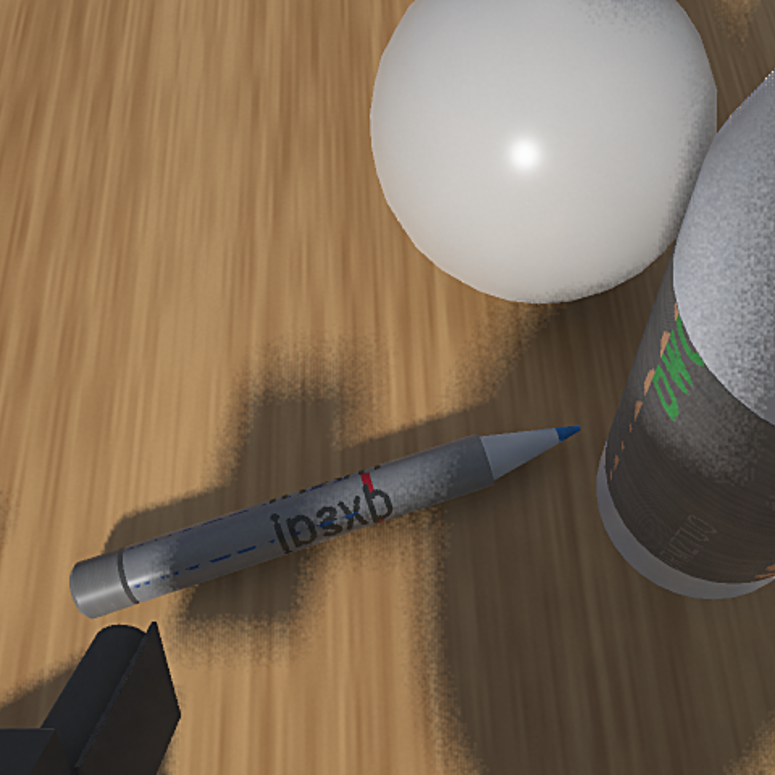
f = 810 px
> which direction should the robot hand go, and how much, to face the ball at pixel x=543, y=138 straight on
right 0.006 metres and up 0.071 metres
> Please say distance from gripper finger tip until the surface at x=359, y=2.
0.185 metres
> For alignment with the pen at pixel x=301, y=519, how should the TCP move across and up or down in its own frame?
left 0.038 metres and up 0.004 metres
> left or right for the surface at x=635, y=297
right
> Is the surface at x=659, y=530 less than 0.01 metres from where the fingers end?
no
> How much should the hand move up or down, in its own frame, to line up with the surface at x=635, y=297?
up 0.028 metres
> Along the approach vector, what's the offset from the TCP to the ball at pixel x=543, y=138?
0.044 metres
